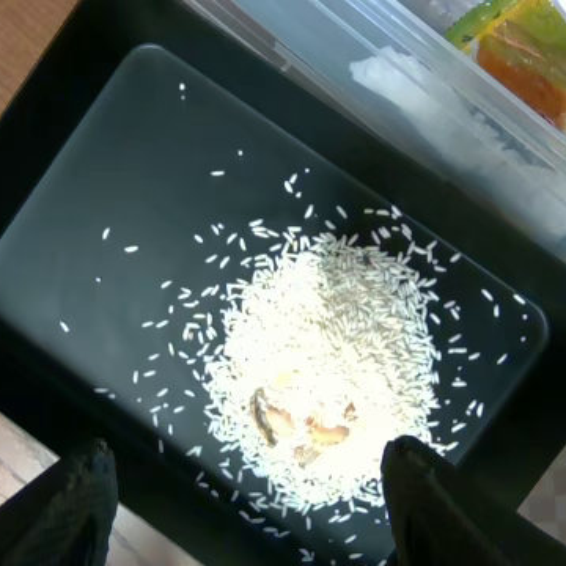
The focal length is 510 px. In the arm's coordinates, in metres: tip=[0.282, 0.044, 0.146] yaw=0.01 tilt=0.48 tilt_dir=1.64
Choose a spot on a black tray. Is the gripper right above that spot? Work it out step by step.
Black tray: at (40, 288)
Spot straight below the gripper: (252, 362)
Offset right in the image ≈ -0.108 m
Offset up in the image ≈ 0.035 m
Image right, in the arm's axes = (cos(yaw), sin(yaw)) = (cos(0.01), sin(0.01)) = (1.000, 0.010)
Image up, in the arm's axes = (-sin(yaw), cos(yaw)) = (-0.010, 1.000)
Move = offset right × image right + offset up × image up = -0.108 × (1.000, 0.010) + 0.035 × (-0.010, 1.000) = (-0.108, 0.034) m
New position = tip + move = (0.282, 0.044) + (-0.108, 0.034) = (0.174, 0.078) m
Distance to move = √((-0.108)² + 0.034²) = 0.113 m
Lined up (within 0.02 m)? 0.113 ≥ 0.02, so no
